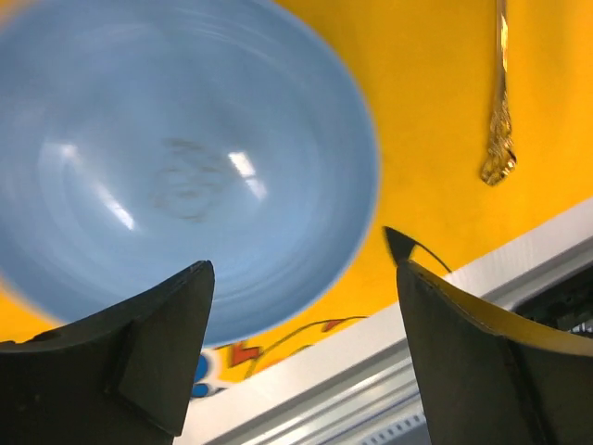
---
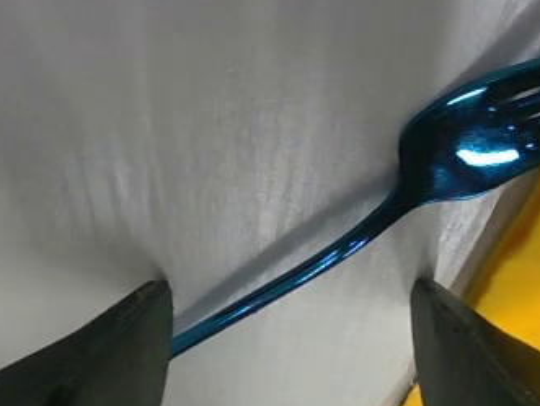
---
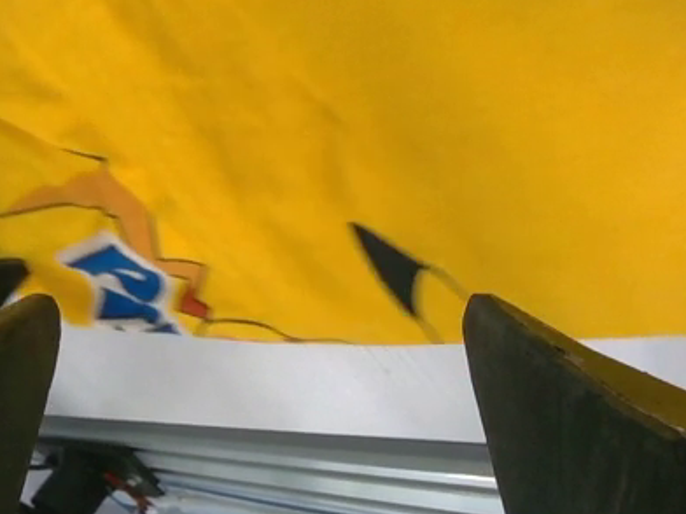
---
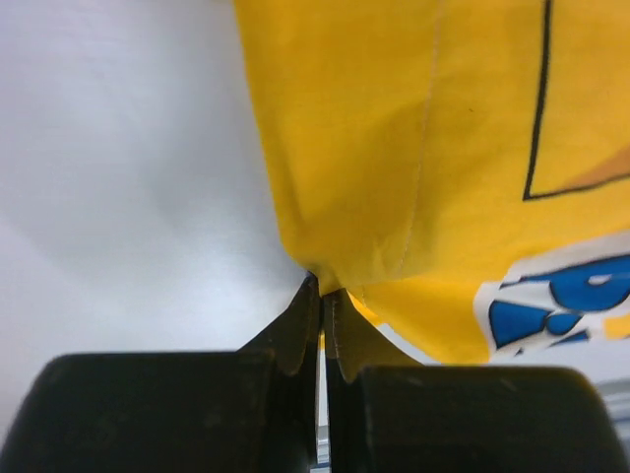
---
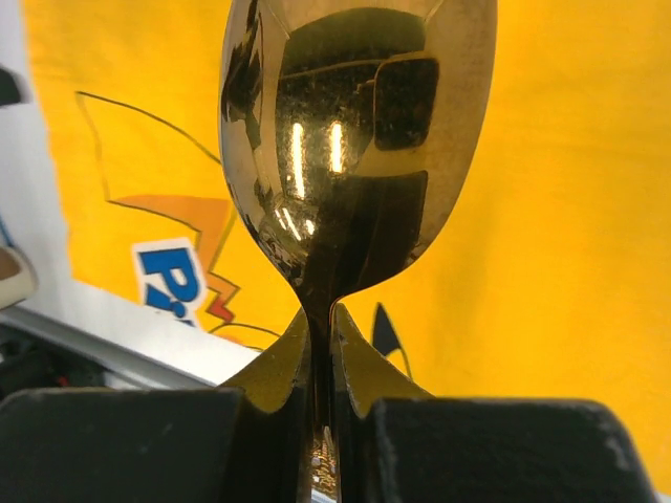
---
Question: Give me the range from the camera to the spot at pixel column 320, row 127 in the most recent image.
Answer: 104 millimetres.

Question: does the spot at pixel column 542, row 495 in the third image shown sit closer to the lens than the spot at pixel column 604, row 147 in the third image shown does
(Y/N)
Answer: Y.

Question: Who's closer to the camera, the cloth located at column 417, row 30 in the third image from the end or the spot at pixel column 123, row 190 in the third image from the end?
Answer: It looks like the cloth located at column 417, row 30 in the third image from the end is nearer.

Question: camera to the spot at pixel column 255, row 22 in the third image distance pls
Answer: 238 millimetres.

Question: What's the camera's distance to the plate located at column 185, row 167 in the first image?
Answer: Estimated at 187 millimetres.

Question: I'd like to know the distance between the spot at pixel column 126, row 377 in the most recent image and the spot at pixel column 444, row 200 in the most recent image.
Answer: About 458 millimetres.

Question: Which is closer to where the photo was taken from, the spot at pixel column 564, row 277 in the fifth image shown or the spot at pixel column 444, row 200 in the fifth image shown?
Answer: The spot at pixel column 444, row 200 in the fifth image shown is closer to the camera.

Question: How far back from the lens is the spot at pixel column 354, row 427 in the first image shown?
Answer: 384 millimetres from the camera.

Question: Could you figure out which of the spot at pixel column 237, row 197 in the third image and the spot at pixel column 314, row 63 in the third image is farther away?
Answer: The spot at pixel column 237, row 197 in the third image is the farther one.

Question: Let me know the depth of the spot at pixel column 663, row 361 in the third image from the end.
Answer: Roughly 277 millimetres.

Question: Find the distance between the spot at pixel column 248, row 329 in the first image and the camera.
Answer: The depth is 232 millimetres.

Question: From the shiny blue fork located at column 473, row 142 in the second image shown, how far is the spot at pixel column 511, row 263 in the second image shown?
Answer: Straight line: 35 millimetres.

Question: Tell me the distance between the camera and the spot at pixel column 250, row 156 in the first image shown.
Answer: It's about 192 millimetres away.

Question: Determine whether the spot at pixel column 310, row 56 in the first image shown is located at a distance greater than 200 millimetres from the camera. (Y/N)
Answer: N.

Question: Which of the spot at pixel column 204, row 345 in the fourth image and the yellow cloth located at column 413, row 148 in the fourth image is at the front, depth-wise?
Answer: It's the yellow cloth located at column 413, row 148 in the fourth image.

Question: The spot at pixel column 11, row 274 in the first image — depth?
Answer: 175 millimetres or so.

